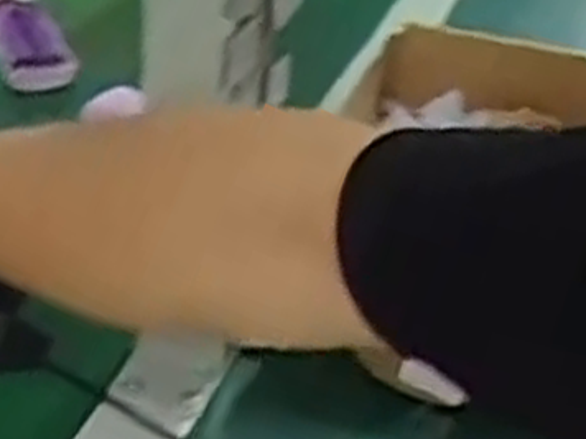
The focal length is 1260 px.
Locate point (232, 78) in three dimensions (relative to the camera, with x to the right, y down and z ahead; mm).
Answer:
(-23, -55, 491)

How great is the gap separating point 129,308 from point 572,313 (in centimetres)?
17.8

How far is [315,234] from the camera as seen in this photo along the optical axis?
37.8 centimetres

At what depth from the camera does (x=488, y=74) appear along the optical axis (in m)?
0.728

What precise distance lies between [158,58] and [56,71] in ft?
1.057

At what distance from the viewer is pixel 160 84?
1.610 feet

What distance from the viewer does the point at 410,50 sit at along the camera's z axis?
72.7 centimetres

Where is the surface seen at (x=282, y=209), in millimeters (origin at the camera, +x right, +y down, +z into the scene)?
(-3, -3, 378)

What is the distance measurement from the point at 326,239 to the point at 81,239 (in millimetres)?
90

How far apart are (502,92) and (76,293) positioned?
0.364m

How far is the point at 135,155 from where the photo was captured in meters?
0.393

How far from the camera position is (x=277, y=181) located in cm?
38.0

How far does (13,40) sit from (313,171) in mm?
471

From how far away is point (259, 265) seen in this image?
0.381 meters

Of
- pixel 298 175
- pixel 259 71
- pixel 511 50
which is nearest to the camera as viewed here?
pixel 298 175

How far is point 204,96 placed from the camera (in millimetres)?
481

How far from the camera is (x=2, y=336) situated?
1.615 ft

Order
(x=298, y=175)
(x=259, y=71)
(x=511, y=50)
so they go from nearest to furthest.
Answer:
1. (x=298, y=175)
2. (x=259, y=71)
3. (x=511, y=50)

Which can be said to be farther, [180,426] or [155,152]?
[180,426]

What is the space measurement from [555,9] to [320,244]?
846mm

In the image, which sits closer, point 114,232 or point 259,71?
point 114,232

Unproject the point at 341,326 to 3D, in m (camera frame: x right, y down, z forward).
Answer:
(0.015, 0.033, 0.388)
